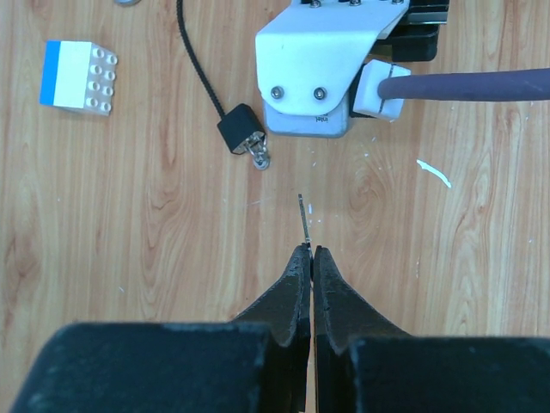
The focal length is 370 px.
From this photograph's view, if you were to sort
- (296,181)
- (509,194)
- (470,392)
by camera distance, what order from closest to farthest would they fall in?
1. (470,392)
2. (509,194)
3. (296,181)

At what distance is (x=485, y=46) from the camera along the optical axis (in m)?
0.268

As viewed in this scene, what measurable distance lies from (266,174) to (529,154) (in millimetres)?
212

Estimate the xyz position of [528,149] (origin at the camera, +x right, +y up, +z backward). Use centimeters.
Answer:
(18.8, 4.3, -25.5)

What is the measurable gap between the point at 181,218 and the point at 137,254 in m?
0.064

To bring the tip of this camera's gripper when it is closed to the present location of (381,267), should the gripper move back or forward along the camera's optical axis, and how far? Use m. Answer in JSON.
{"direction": "forward", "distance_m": 0.148}

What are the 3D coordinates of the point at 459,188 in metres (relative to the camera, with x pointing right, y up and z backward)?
(0.143, 0.014, -0.274)

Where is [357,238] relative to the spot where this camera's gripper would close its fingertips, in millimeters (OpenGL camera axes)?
(53, -8, -157)

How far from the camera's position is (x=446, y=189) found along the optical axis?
278mm

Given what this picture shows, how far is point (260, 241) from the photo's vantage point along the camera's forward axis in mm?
339

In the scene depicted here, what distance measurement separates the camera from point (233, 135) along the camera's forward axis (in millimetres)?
328

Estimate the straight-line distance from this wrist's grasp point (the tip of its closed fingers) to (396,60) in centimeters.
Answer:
11.6

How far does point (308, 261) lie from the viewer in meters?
0.121

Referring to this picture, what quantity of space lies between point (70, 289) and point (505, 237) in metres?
0.432

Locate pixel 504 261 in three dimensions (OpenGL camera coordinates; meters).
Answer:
(0.172, -0.042, -0.261)

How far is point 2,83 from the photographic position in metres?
0.470

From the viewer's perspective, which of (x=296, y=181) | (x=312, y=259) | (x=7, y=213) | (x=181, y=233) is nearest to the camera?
(x=312, y=259)

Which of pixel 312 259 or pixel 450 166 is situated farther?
pixel 450 166

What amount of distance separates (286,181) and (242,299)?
115mm

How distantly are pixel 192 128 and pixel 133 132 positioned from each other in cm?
6.9

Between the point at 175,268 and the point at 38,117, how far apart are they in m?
0.244

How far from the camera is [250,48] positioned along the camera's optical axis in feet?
1.132

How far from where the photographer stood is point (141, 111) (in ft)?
1.285

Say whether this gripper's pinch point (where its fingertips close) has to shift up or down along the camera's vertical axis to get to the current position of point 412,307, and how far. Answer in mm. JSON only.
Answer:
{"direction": "down", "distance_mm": 62}

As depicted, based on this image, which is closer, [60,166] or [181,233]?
[181,233]

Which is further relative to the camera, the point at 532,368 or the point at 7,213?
the point at 7,213

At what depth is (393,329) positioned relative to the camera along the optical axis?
0.231 ft
